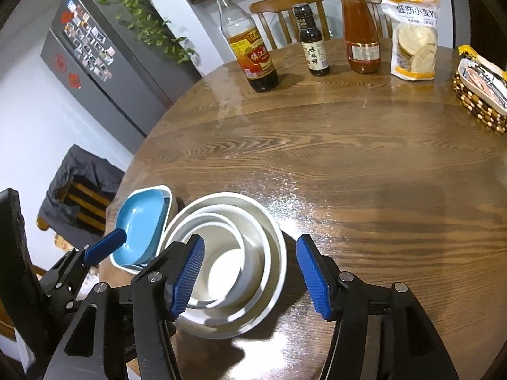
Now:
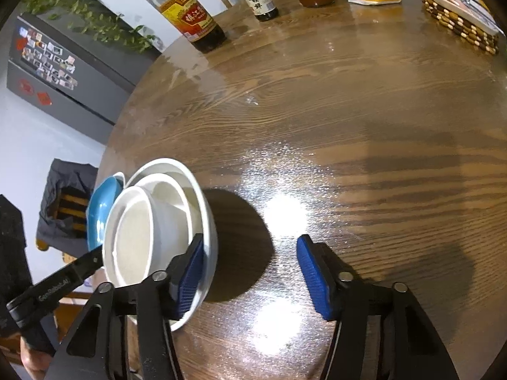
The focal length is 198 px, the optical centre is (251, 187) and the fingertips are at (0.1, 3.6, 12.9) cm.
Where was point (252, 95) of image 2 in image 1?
[304, 151]
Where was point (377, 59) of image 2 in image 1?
[406, 139]
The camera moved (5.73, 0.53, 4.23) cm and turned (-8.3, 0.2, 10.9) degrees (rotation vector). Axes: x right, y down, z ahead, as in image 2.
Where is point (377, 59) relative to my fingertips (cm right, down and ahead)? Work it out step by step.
In image 1: (406, 139)
Lens distortion: too large to triangulate
Depth by eye ≈ 14.7 cm
Right of the camera ≈ 13.6 cm
Down from the camera ≈ -13.7 cm
From the fingertips = (right, down, depth) - fingertips = (13.6, -13.7, 14.7) - (0.1, 3.6, 12.9) = (13.5, -17.3, 1.8) cm
Between the fingers? no
